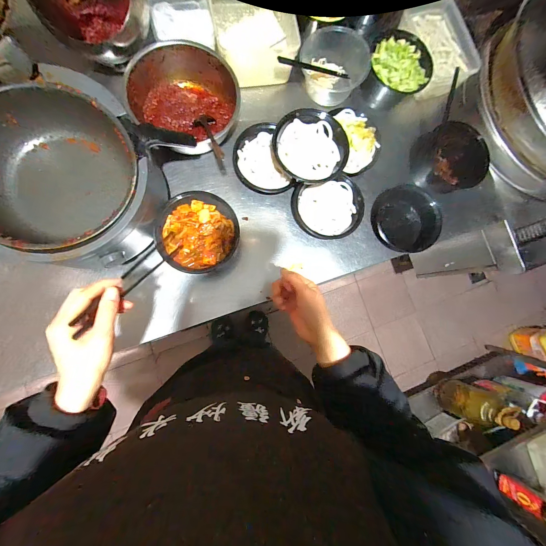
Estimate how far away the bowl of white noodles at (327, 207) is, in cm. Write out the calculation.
Opposite edges: (290, 207), (364, 207)
Real span ≈ 18.6 cm
Span in pixels = 364 − 290 = 74 px
Focal length ≈ 250 px
Depth = focal length × real span / span in pixels = 250 × 18.6 / 74 = 62.8 cm
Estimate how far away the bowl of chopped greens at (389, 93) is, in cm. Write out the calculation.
Opposite edges: (389, 30), (389, 109)
Real span ≈ 21.1 cm
Span in pixels = 109 − 30 = 79 px
Depth = focal length × real span / span in pixels = 250 × 21.1 / 79 = 66.8 cm
